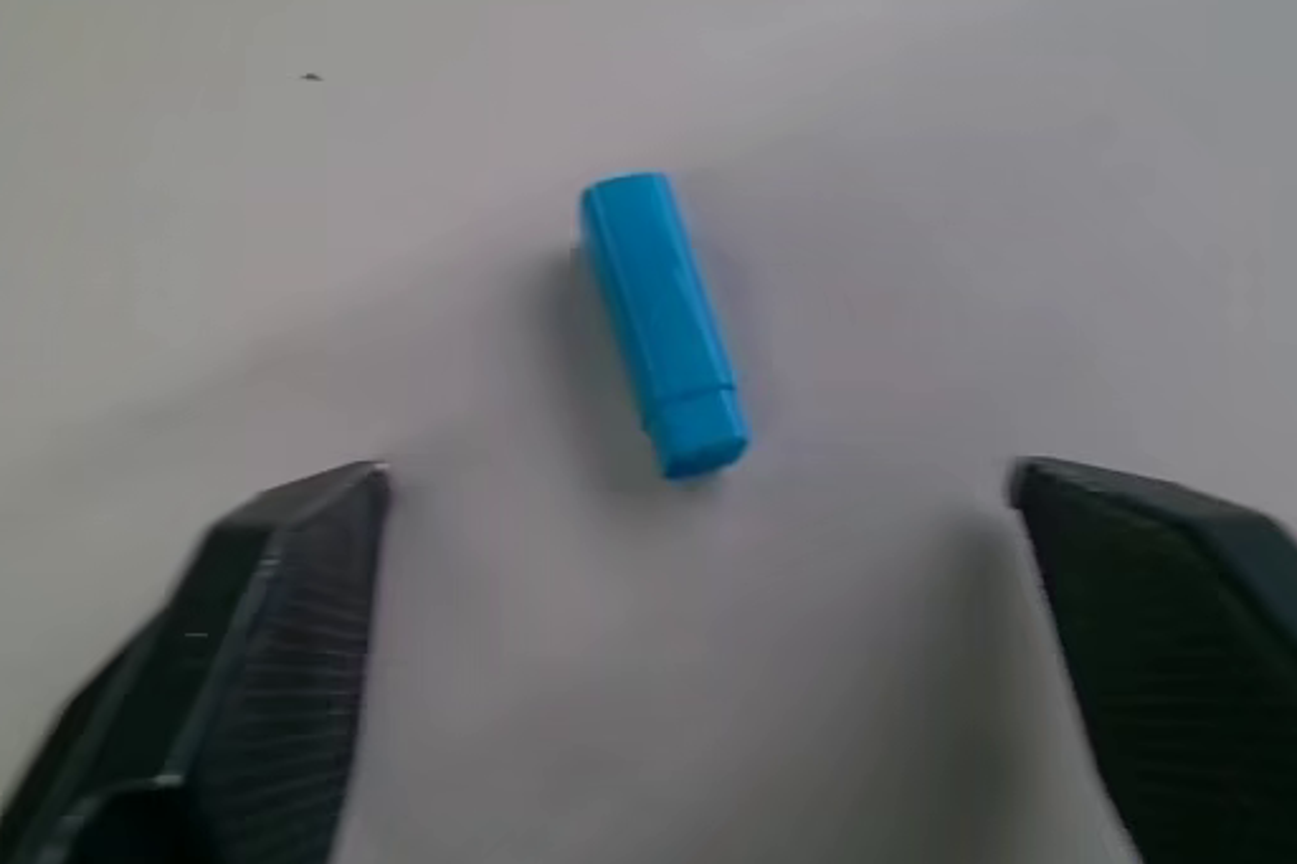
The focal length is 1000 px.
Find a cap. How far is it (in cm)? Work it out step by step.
Location: (657, 320)
Endpoints: (615, 178), (713, 471)
Apparent span = √((713 − 615)² + (471 − 178)²) = 309 px
Real span ≈ 3.5 cm
Depth = focal length × real span / apparent span = 1000 × 3.5 / 309 = 11.3 cm
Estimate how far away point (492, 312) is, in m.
0.115
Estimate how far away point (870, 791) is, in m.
0.093
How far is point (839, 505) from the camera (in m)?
0.107
